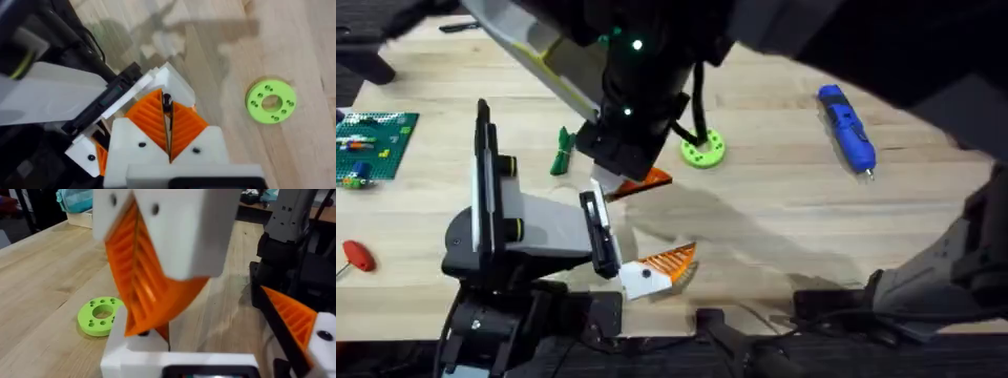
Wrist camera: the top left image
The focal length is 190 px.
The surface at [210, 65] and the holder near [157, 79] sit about 20 centimeters from each other.
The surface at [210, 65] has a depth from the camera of 37 centimeters.
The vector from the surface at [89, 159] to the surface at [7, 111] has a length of 14 centimeters.
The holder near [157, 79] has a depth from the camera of 20 centimeters.
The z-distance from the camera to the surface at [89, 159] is 25 centimeters.
